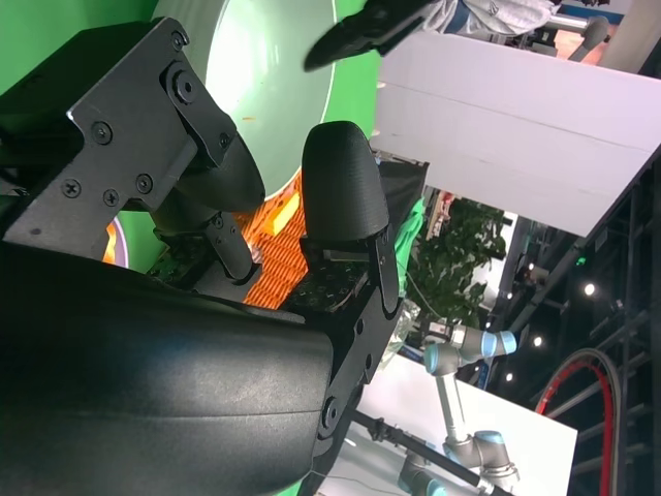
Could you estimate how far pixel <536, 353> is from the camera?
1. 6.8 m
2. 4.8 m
2. 4.8 m
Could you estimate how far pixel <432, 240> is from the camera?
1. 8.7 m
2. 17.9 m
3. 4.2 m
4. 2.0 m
3. 4.2 m
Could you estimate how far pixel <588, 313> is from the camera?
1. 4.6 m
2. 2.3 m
1. 4.6 m
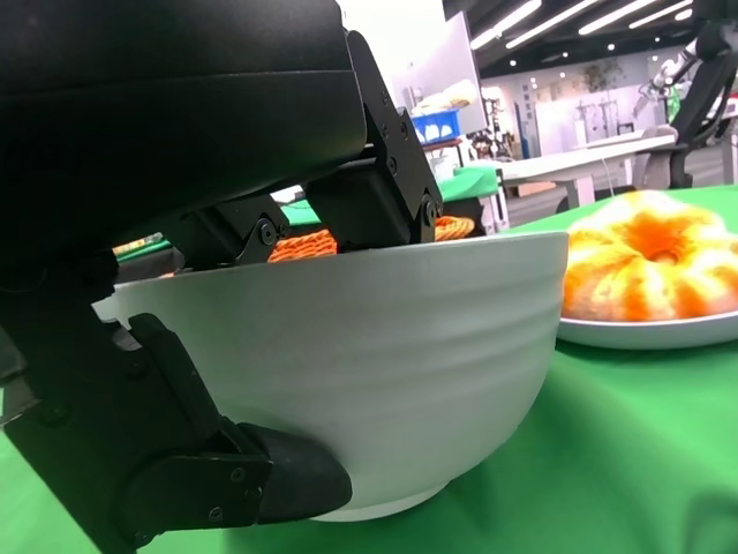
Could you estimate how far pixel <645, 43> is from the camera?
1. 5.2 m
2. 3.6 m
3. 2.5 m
1. 5.2 m
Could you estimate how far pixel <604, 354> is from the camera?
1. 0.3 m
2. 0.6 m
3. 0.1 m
1. 0.3 m
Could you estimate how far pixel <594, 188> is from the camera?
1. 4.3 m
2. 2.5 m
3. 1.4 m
3. 1.4 m
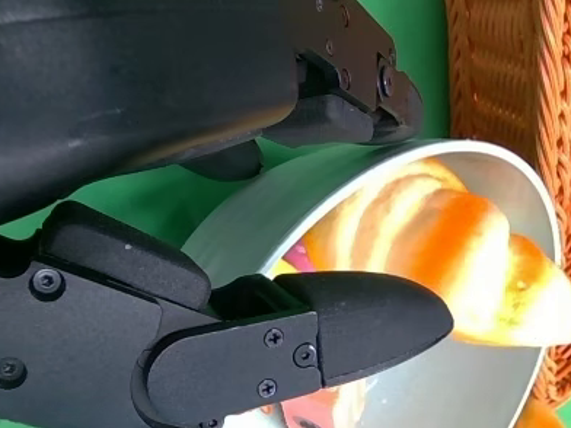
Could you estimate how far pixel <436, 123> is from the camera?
0.3 m.
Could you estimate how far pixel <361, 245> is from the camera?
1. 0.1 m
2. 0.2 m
2. 0.2 m
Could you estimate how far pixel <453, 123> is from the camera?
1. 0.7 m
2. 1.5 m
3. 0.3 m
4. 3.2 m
3. 0.3 m
